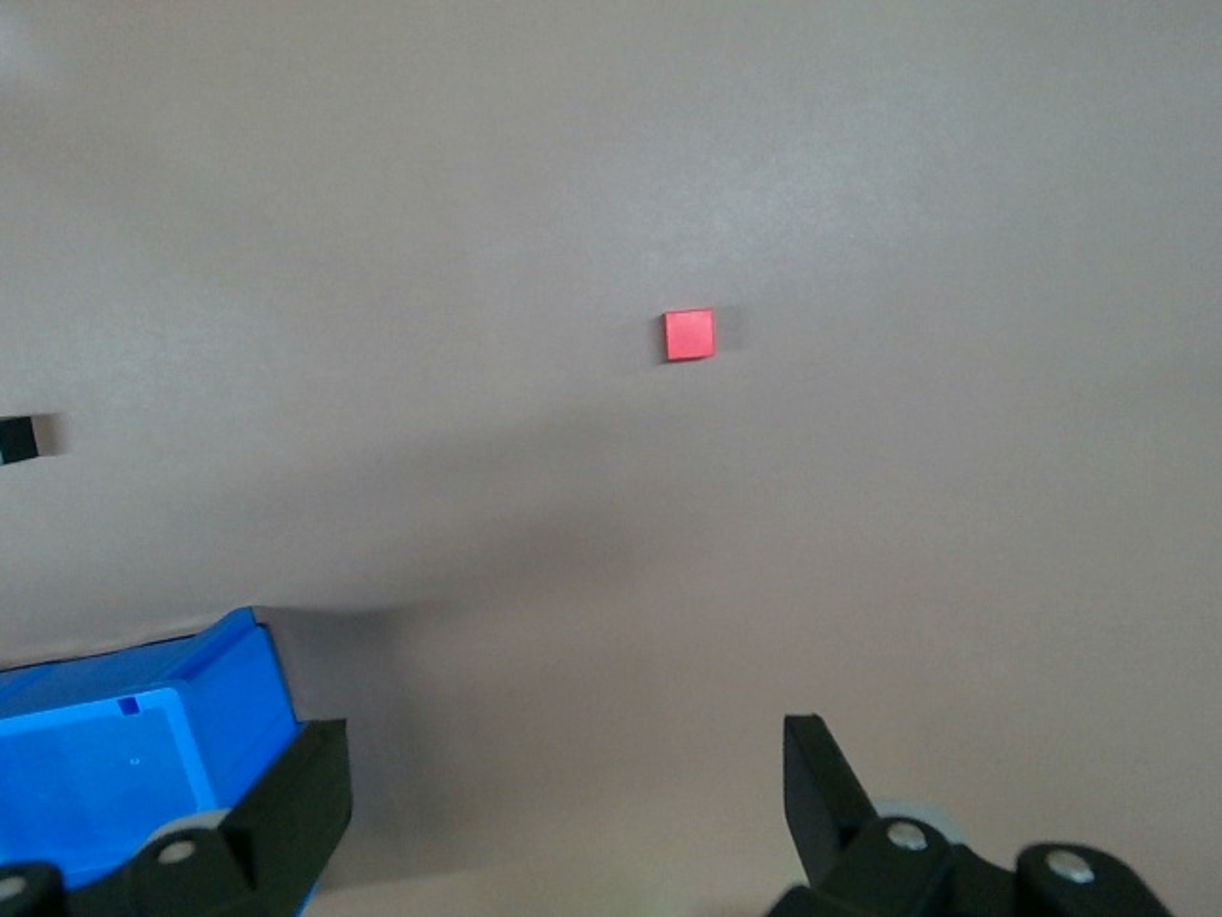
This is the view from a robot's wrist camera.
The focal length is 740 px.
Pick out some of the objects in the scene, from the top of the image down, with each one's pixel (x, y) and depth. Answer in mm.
red cube: [690, 335]; 556 mm
black cube: [18, 438]; 608 mm
blue plastic bin: [98, 753]; 673 mm

